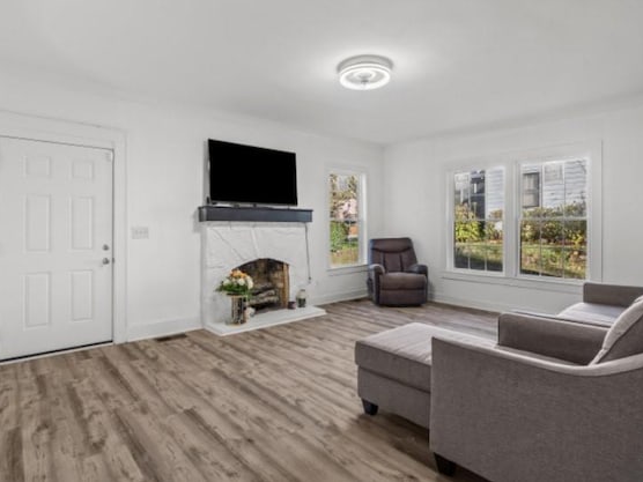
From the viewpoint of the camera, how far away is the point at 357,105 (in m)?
4.52

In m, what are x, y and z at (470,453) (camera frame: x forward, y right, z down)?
(1.66, 0.65, 0.92)

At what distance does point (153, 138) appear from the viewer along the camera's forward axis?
4184 millimetres

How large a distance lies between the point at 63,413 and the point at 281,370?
5.06 feet

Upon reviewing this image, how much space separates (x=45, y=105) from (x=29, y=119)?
0.21 m

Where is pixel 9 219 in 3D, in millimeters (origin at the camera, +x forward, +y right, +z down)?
(3343, -2790, -197)

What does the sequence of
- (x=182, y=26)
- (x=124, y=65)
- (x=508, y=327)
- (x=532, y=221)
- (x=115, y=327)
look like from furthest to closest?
1. (x=532, y=221)
2. (x=115, y=327)
3. (x=124, y=65)
4. (x=182, y=26)
5. (x=508, y=327)

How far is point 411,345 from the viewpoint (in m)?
2.28

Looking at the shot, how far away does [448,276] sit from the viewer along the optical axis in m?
6.02

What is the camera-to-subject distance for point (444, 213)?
19.9 ft

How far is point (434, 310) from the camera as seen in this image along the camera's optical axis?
549 centimetres

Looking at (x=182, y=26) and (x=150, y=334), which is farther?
(x=150, y=334)

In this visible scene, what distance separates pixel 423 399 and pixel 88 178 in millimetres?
3665

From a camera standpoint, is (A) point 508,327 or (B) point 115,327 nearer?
(A) point 508,327

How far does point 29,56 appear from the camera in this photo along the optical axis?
313cm

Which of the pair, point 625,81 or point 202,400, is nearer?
point 202,400

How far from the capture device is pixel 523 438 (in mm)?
1493

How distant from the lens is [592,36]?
114 inches

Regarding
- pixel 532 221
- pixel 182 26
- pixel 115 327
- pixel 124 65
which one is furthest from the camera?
pixel 532 221

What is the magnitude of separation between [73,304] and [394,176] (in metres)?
5.11

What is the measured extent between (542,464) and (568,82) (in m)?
3.71

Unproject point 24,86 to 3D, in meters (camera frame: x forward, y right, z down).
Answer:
(3.41, -2.70, -1.41)

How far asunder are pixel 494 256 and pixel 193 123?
4510mm
